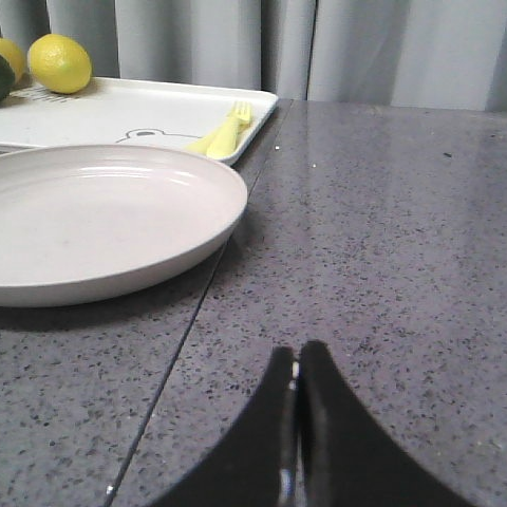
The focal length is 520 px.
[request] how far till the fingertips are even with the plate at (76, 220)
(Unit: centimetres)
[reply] 21.8 centimeters
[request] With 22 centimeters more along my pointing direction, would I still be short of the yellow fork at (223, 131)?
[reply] yes
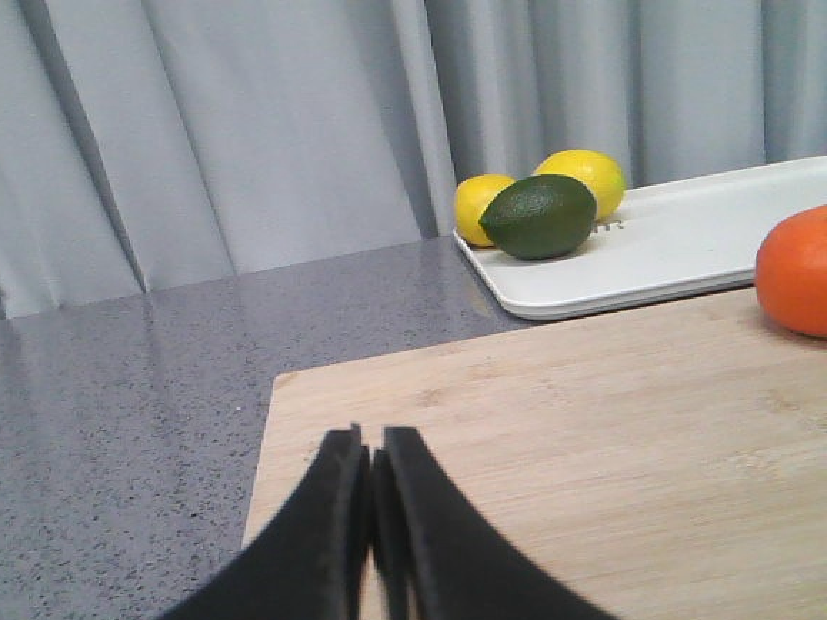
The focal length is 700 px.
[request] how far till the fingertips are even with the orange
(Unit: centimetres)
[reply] 19.7 centimeters
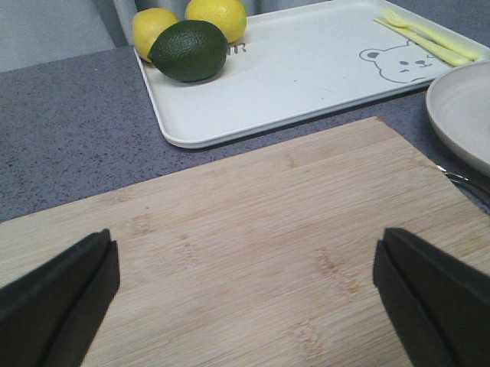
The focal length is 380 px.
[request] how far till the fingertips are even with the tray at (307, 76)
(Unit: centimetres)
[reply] 34.0 centimeters
